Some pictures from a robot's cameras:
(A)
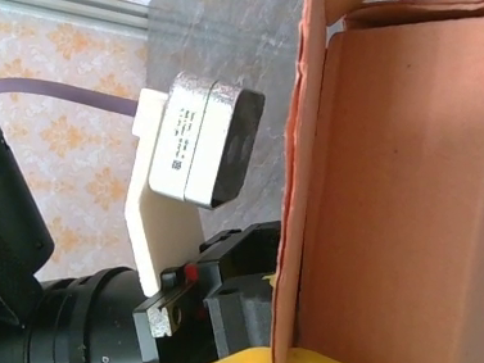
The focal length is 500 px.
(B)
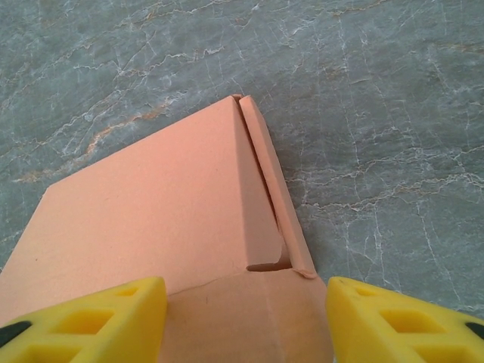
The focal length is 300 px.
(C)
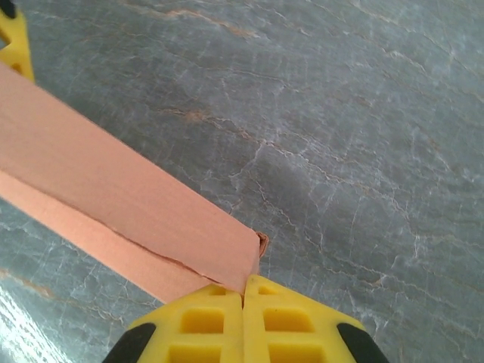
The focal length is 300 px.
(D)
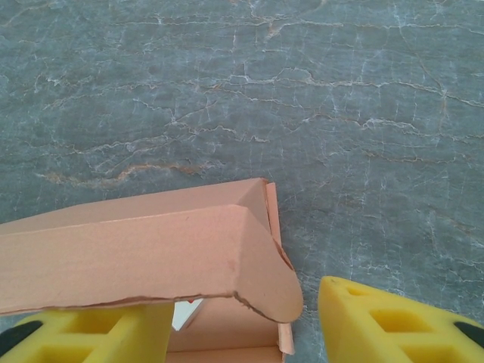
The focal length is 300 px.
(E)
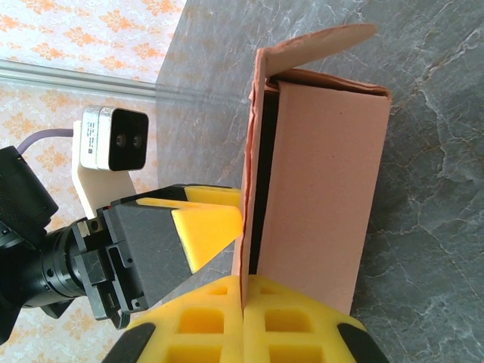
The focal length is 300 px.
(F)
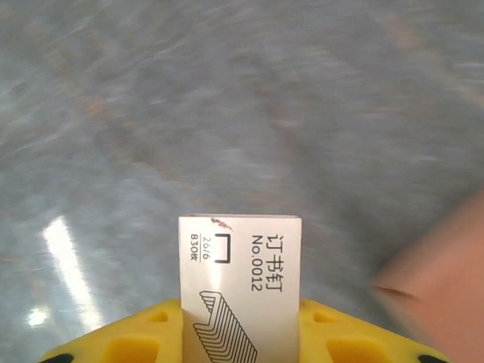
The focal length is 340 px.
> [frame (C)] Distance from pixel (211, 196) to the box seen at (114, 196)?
roughly 5.2 inches
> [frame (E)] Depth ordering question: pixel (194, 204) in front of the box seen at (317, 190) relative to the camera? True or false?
False
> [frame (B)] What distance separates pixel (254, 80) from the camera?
Approximately 8.0 inches.
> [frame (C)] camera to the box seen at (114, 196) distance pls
About 3.9 inches from the camera.
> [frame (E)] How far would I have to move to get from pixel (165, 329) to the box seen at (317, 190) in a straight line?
That's roughly 2.8 inches.
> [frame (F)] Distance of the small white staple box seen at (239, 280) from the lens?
The depth is 3.2 inches.
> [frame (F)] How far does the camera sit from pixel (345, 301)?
The camera is 7.9 inches from pixel (345, 301).
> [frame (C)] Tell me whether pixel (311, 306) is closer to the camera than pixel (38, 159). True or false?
True
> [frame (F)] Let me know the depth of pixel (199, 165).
About 8.4 inches from the camera.
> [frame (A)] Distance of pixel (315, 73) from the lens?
Maybe 3.0 inches.
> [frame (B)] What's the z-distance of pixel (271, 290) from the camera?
3.7 inches or so.
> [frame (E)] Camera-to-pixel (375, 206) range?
Estimated at 5.9 inches.
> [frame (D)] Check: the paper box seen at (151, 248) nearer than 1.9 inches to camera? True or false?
False
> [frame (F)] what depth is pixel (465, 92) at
Around 8.8 inches.
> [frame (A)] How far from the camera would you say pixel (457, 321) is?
It's about 2.9 inches away.
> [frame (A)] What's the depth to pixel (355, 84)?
Depth: 3.5 inches.
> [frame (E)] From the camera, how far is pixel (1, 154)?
I'd estimate 7.9 inches.
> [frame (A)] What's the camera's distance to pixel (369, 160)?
The camera is 3.4 inches from pixel (369, 160).
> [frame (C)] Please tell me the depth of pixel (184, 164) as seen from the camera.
About 9.3 inches.
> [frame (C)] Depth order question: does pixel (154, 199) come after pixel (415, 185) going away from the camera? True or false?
False
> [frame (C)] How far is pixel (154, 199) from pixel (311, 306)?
Close to 2.5 inches.
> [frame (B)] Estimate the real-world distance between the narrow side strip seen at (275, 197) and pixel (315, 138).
About 2.7 inches, straight-line.
